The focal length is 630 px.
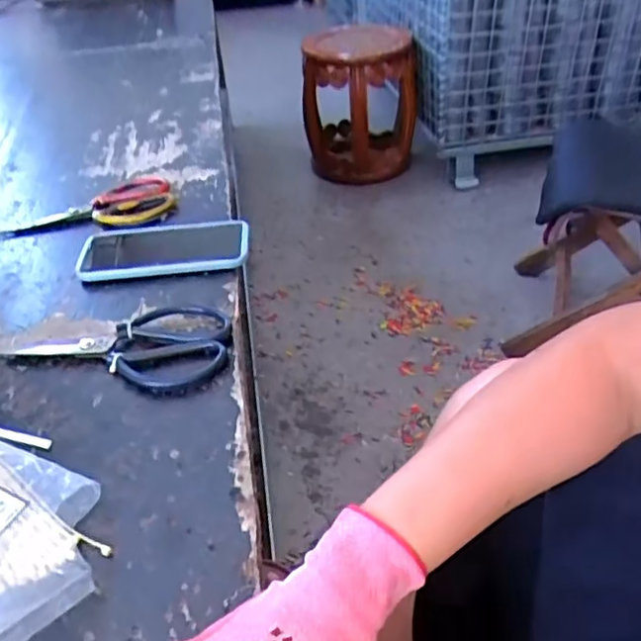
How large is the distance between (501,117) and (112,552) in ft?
5.081

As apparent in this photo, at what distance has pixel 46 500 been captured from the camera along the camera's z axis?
40.4cm

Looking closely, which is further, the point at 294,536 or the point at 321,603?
the point at 294,536

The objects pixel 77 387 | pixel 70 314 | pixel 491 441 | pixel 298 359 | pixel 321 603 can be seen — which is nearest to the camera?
pixel 321 603

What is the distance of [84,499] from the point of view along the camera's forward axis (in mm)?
411

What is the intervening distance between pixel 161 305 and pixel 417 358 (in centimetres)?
78.6

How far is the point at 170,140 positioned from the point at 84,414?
52.0 centimetres

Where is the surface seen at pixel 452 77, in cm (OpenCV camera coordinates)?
(33.6, -61.8, 159.3)

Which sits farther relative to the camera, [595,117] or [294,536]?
[595,117]

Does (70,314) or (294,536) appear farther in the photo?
(294,536)

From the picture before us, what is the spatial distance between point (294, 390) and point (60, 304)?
681mm

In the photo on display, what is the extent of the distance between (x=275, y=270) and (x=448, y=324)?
44.1cm

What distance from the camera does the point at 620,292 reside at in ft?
3.509

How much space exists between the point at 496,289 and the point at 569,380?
1109 millimetres

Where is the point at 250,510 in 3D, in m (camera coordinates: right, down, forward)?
(-0.045, 0.123, 0.403)

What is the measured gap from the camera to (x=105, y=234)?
0.677 meters

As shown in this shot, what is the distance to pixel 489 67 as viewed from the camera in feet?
5.139

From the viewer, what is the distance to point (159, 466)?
0.438 metres

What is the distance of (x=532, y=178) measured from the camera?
167.7 cm

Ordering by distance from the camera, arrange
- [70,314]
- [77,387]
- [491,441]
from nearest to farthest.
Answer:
[491,441] → [77,387] → [70,314]

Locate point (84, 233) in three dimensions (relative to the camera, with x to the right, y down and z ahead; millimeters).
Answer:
(-260, -95, 688)

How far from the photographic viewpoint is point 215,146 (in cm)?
84.4

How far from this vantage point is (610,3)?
5.062ft
